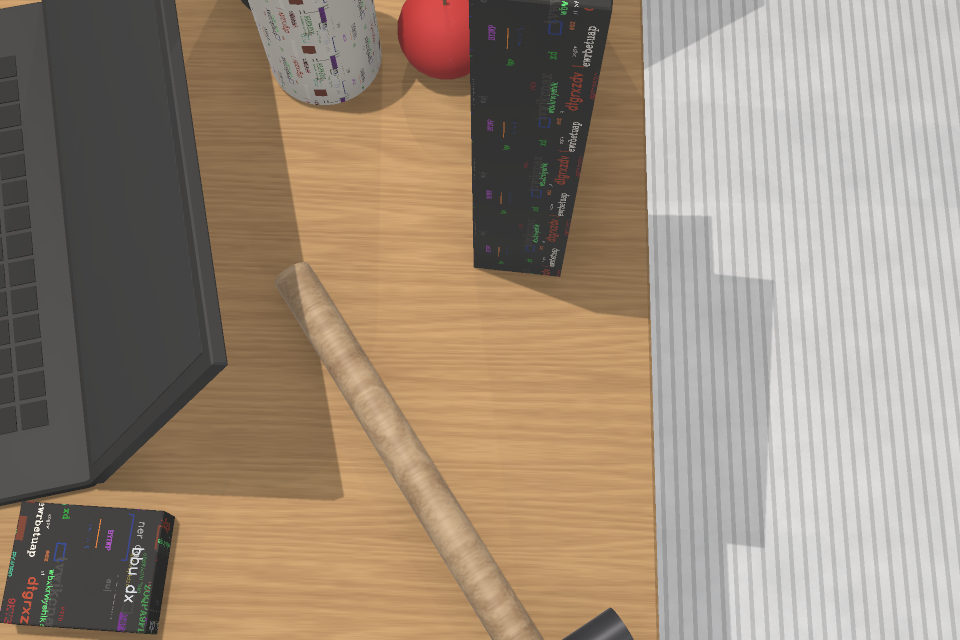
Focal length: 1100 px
How far from the camera would you say the box at (88, 568) is?
(A) 430 mm
(B) 634 mm
(B)
Need depth of the point at (408, 230) from the camera.
(A) 727 mm
(B) 1594 mm
(A)
I need to know if the point at (899, 512) is closer than 2600 mm to the camera.
(A) No
(B) Yes
(B)
Depth of the point at (37, 163) from the viewer?
(A) 729 mm
(B) 1511 mm
(C) 352 mm
(D) 170 mm
(A)
What is the true 3D distance from the box at (88, 568) to the point at (37, 163)?
(A) 396 mm
(B) 272 mm
(B)
Find which of the point at (870, 116) and the point at (447, 247) lies farther from the camera.
(A) the point at (870, 116)
(B) the point at (447, 247)
(A)
From the camera, how far is the point at (294, 6)?
(A) 640 mm
(B) 1383 mm
(A)
